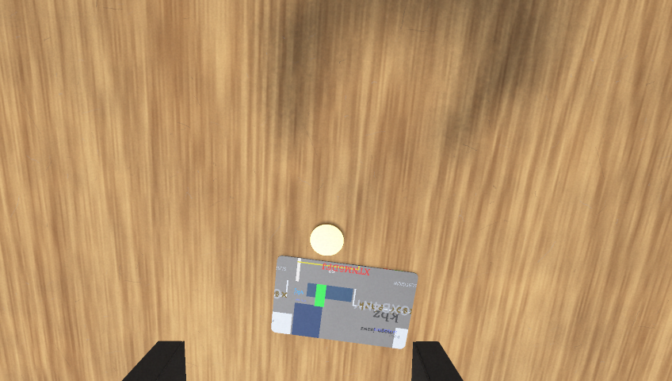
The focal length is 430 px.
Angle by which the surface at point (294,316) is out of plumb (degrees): 90
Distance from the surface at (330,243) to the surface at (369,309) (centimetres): 5.1
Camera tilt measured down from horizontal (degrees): 73
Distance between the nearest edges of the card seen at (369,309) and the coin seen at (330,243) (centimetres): 0.4
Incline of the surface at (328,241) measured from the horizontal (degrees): 0
